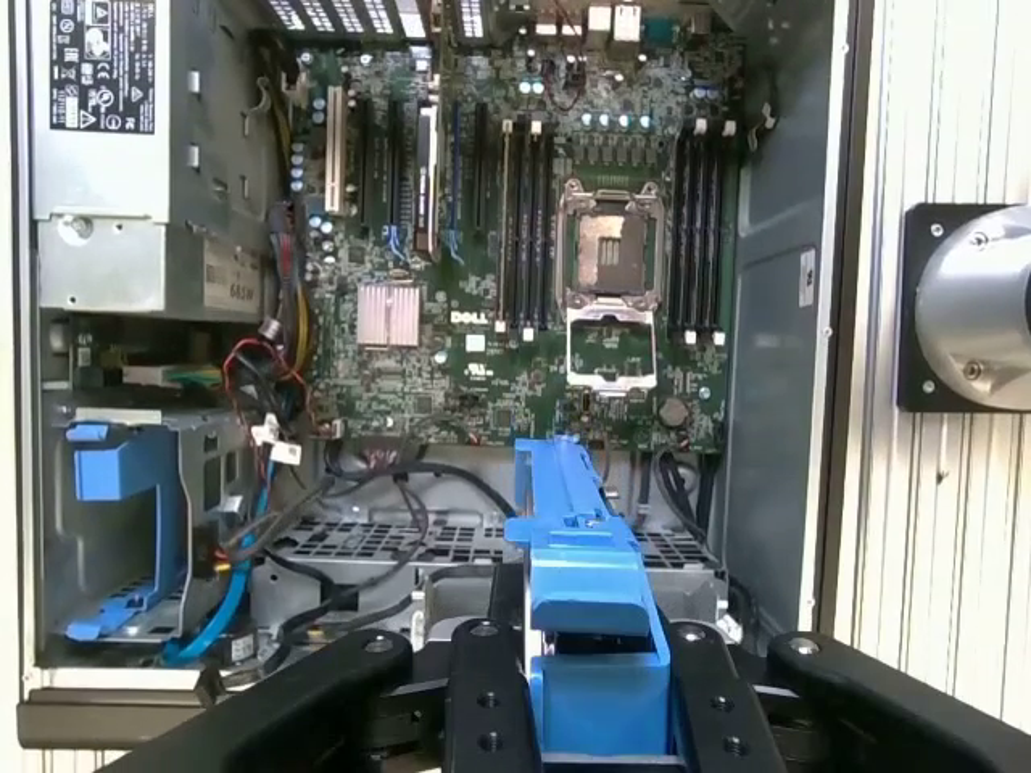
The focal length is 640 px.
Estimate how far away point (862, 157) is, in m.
0.33
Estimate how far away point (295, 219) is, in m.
0.46
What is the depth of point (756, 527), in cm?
41.3
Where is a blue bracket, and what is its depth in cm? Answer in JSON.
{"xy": [603, 701], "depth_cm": 9.8}
